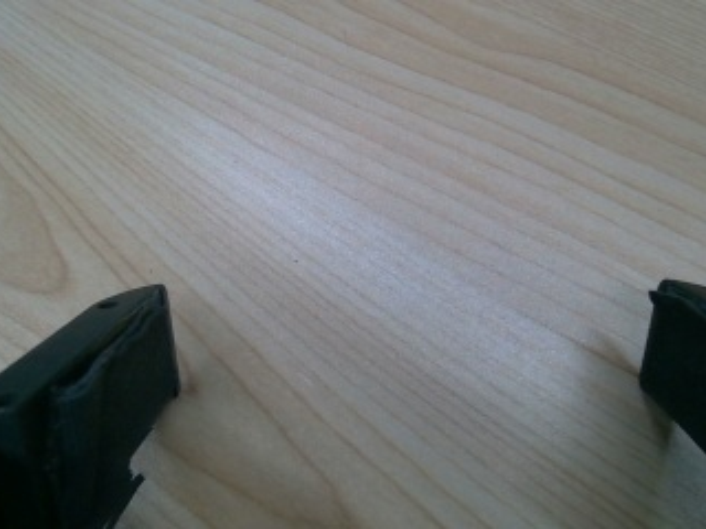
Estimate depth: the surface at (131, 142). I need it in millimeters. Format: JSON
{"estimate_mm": 156}
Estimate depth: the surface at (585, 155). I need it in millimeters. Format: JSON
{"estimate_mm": 147}
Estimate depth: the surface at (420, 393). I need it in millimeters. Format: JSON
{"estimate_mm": 121}
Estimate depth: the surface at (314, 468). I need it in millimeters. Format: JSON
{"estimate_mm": 115}
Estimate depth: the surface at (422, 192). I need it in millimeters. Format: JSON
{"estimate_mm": 144}
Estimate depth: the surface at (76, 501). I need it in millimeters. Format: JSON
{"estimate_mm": 62}
